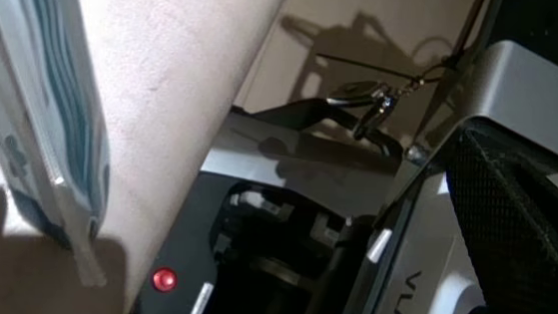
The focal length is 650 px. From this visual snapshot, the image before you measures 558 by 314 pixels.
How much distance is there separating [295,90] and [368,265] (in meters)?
0.69

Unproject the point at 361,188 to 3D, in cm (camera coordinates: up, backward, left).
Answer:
(-3.9, -80.1, -9.4)

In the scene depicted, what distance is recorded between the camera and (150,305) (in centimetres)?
69.3

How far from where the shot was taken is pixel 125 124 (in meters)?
0.21

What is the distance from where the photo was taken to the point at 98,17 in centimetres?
21.6

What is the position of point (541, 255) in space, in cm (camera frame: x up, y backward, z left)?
(-1.4, -9.9, -3.6)

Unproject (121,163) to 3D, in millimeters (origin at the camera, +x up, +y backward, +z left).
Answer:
(-3, -212, 53)

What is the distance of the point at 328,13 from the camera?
1.10 meters

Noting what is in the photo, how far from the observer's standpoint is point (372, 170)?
805mm

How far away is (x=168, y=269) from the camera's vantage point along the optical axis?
707mm

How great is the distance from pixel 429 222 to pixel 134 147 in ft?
0.63

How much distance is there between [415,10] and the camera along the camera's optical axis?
45.96 inches

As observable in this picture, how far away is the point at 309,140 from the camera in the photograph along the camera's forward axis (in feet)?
2.63

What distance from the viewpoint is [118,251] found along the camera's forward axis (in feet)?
0.69

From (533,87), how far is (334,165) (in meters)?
0.41

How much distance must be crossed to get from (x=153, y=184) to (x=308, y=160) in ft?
1.87

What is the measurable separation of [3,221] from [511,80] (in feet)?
0.97
